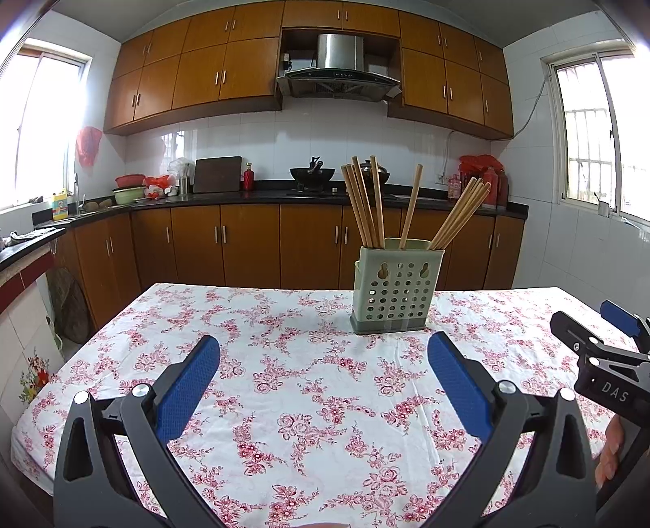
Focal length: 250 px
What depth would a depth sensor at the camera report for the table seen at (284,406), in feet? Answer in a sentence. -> The z-distance from the camera to the table seen at (284,406) is 0.8ft.
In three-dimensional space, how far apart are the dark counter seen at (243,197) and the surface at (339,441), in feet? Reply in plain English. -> Straight-line distance, the dark counter seen at (243,197) to the surface at (339,441): 4.9ft.
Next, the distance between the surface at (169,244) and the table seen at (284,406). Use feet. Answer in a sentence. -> The segment joining the surface at (169,244) and the table seen at (284,406) has a length of 5.3ft.
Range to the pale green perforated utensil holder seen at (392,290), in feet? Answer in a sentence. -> The image puts the pale green perforated utensil holder seen at (392,290) at a depth of 1.2ft.
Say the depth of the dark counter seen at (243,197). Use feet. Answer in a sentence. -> The camera is separated from the dark counter seen at (243,197) by 4.8ft.
